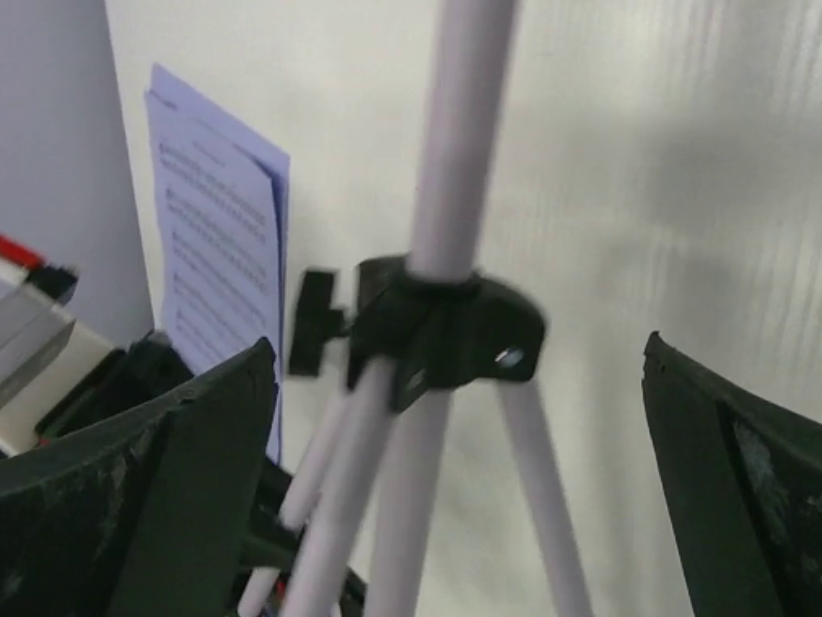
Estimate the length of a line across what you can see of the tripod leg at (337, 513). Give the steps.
Physical size ~ 1.1 cm
Opposite edges: (318, 507), (360, 520)
Size in the image = sqrt((360 - 318)**2 + (520 - 507)**2) = 44 px
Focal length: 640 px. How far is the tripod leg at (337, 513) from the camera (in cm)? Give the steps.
Depth = focal length * physical size / size in the image = 640 * 1.1 / 44 = 16.0 cm
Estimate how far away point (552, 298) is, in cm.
27.3
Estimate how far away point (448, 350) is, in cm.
15.2
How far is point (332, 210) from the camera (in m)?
0.377
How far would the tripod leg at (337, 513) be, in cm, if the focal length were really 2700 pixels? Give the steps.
Depth = focal length * physical size / size in the image = 2700 * 1.1 / 44 = 67.5 cm
